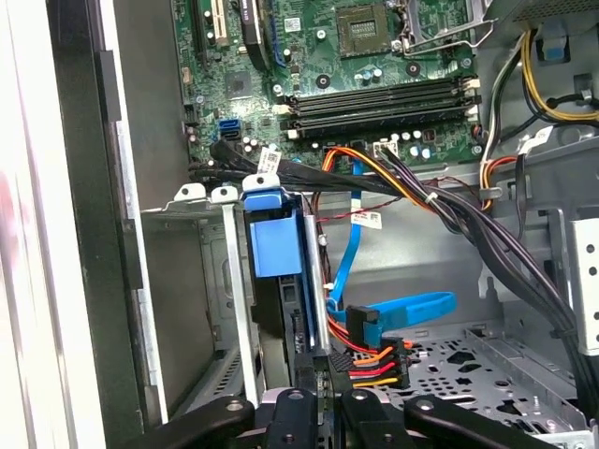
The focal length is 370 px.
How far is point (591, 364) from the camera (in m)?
0.18
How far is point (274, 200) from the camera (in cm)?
17.2
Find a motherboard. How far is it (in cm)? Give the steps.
Position in the image: (296, 77)
Opposite edges: (182, 83), (477, 83)
Size in pixels = 477 − 182 = 295 px
Real size ≈ 24.3 cm
Distance from the camera = focal length × real size ÷ size in pixels = 370 × 24.3 ÷ 295 = 30.5 cm
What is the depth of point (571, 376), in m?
0.23
